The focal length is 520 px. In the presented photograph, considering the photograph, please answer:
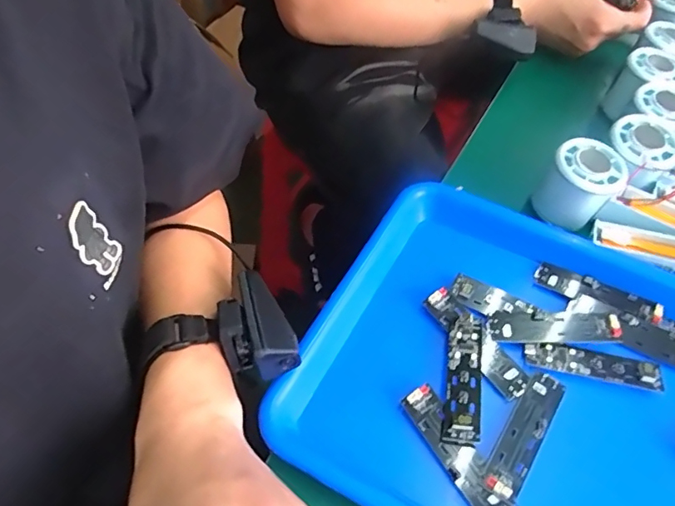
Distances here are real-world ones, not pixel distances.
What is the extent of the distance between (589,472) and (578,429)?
0.028m

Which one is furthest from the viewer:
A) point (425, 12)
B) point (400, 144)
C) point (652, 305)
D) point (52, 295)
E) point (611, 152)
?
point (400, 144)

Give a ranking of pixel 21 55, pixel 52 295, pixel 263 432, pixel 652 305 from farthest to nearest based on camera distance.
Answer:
1. pixel 652 305
2. pixel 263 432
3. pixel 52 295
4. pixel 21 55

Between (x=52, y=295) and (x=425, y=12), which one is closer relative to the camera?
(x=52, y=295)

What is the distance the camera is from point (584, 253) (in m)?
0.404

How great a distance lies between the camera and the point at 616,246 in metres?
0.404

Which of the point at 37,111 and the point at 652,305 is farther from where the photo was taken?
the point at 652,305

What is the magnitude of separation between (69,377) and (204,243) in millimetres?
146

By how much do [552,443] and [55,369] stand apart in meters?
0.314

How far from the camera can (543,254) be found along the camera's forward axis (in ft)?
1.373

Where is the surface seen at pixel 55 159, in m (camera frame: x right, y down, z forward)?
(-0.123, -0.041, 0.229)

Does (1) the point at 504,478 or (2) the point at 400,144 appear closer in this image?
(1) the point at 504,478

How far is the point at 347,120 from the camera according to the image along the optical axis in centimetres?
67.7

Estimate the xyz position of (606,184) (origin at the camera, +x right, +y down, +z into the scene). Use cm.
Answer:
(21.1, -5.4, 40.5)

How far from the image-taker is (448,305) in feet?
1.283

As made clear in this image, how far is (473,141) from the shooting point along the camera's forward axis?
1.955 feet

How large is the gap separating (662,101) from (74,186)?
48.9 cm

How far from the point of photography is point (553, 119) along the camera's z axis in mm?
577

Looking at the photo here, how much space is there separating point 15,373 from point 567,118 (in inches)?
22.12

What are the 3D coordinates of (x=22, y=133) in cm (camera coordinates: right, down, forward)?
(-12.8, -4.9, 21.4)

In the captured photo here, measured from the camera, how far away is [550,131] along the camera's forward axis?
576 millimetres

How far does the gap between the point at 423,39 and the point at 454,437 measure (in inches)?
16.91

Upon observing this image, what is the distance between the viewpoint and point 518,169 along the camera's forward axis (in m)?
0.579
